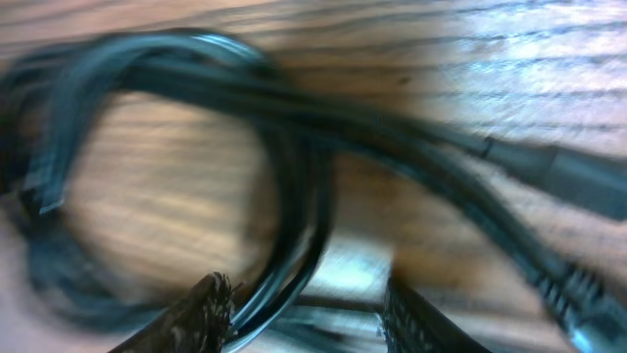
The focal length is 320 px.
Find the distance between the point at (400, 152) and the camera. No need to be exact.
0.09 m from the camera.
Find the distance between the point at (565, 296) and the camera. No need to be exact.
0.09 m from the camera.
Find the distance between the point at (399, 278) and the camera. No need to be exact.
0.10 m from the camera.
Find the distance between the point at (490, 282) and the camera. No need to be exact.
0.09 m from the camera.
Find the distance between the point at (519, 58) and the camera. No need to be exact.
0.08 m from the camera.
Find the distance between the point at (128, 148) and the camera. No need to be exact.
0.11 m from the camera.
